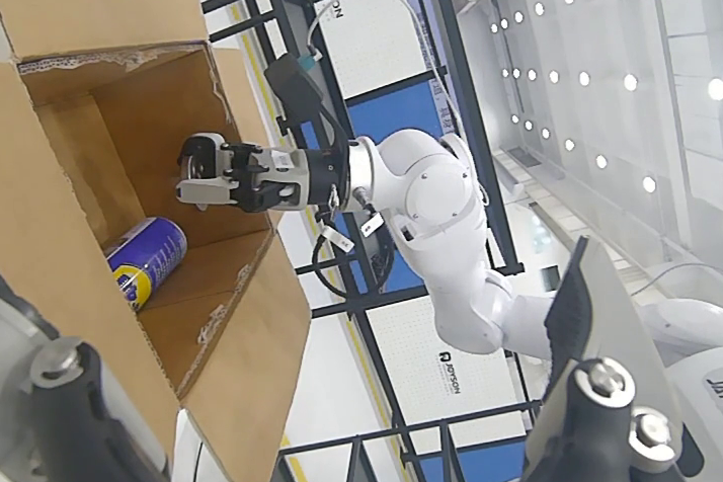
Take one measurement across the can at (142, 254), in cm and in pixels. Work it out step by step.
Actual size ≈ 5.8 cm
Edges: (123, 237), (166, 277)
Apparent size = √((166 − 123)² + (277 − 237)²) = 59 px
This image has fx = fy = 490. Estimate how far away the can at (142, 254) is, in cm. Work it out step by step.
Distance = focal length × actual size ÷ apparent size = 490 × 5.8 ÷ 59 = 48.2 cm
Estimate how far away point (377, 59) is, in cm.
312.8
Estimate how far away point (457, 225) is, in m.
0.52
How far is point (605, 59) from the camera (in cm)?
533.0
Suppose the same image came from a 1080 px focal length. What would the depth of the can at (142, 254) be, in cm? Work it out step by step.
Distance = focal length × actual size ÷ apparent size = 1080 × 5.8 ÷ 59 = 106.2 cm
